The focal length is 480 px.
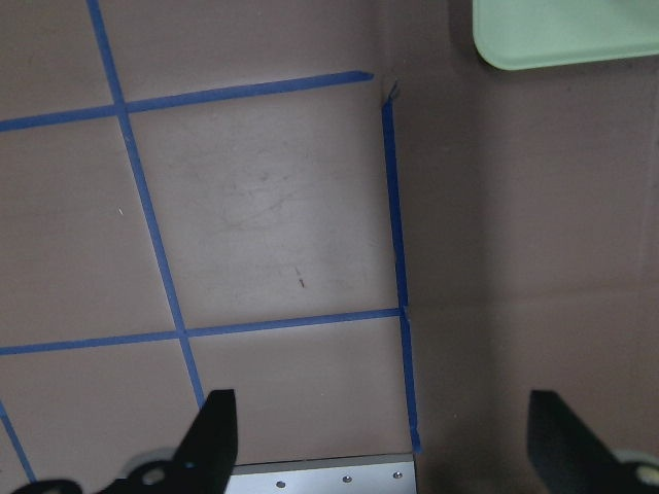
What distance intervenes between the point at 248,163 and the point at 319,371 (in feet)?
0.796

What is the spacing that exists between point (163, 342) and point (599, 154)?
0.481 m

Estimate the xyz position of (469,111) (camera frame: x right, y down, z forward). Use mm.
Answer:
(117, -121, 431)

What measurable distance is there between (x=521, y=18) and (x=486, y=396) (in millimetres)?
391

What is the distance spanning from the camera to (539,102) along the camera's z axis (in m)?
0.427

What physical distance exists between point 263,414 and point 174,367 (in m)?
0.115

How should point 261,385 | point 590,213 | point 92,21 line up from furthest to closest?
point 261,385
point 590,213
point 92,21

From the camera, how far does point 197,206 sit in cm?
46.8

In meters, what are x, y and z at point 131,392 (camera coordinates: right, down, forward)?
(-0.239, 0.168, 0.554)

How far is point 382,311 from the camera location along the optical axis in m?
0.509

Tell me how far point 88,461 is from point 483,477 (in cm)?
49.0

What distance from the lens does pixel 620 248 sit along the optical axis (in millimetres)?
478

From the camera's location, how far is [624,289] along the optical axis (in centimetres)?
49.5

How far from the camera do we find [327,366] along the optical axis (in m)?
0.536

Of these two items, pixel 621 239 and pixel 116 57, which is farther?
pixel 621 239

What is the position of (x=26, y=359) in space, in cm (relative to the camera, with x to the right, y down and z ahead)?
(-35.2, 12.7, 54.0)

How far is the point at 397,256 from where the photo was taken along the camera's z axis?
485 millimetres

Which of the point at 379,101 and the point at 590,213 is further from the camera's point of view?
the point at 590,213

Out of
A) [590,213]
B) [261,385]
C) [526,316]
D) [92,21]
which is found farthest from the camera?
[261,385]

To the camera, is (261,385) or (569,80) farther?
(261,385)

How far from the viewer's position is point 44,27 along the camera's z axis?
0.409 meters

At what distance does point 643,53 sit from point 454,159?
0.587 ft

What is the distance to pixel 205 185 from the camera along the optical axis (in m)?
0.460
